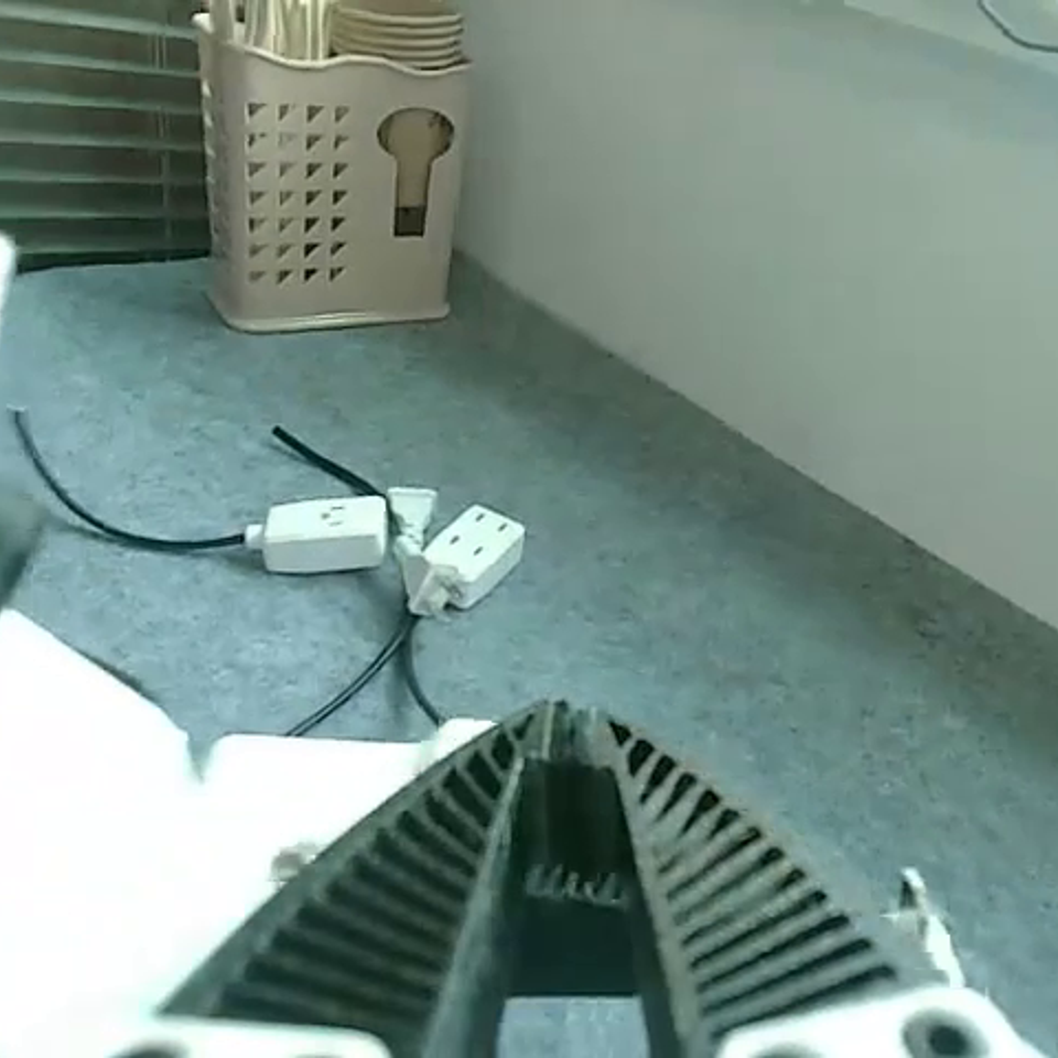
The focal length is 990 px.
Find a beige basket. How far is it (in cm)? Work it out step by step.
Location: (336, 166)
Opposite edges: (208, 171), (459, 171)
Size in pixels = 459 - 208 = 251 px
Physical size ≈ 18.3 cm
Distance from the camera = focal length * physical size / size in pixels = 990 * 18.3 / 251 = 72.2 cm
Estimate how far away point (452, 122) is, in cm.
76.9
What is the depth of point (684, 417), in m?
0.741
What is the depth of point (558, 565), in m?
0.570
